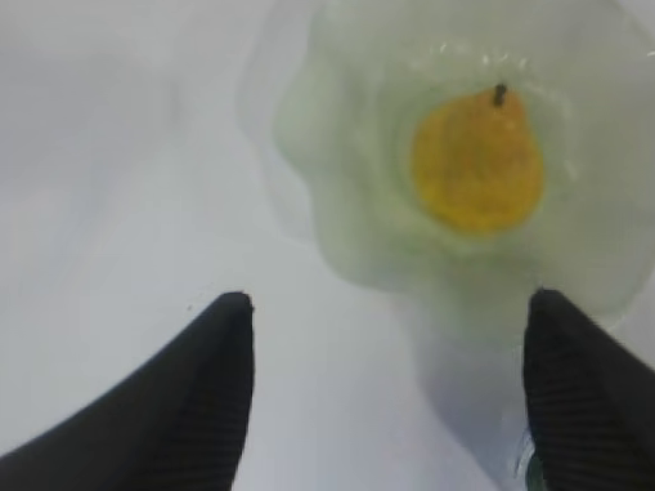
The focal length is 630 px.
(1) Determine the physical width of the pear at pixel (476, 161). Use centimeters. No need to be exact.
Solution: 6 cm
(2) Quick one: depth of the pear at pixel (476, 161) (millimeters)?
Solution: 296 mm
